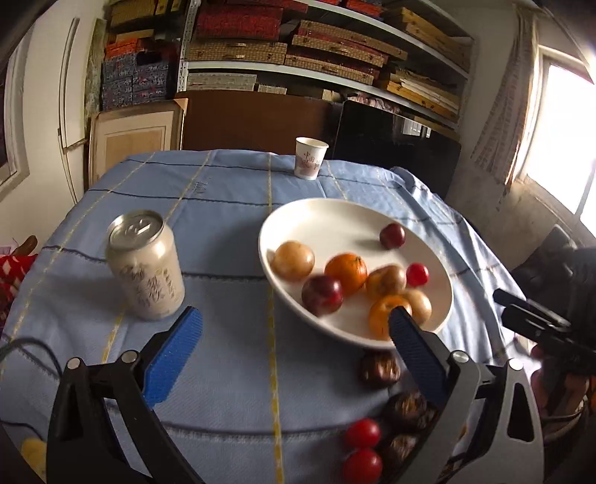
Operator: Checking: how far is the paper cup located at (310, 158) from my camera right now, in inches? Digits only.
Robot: 18.5
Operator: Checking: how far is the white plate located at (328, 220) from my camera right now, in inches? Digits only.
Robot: 13.8
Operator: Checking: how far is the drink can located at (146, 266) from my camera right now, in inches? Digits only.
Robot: 5.7
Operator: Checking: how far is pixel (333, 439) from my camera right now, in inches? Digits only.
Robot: 5.2
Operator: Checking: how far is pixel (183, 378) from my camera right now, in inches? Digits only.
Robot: 6.0
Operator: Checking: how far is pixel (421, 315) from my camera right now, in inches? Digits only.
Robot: 8.2
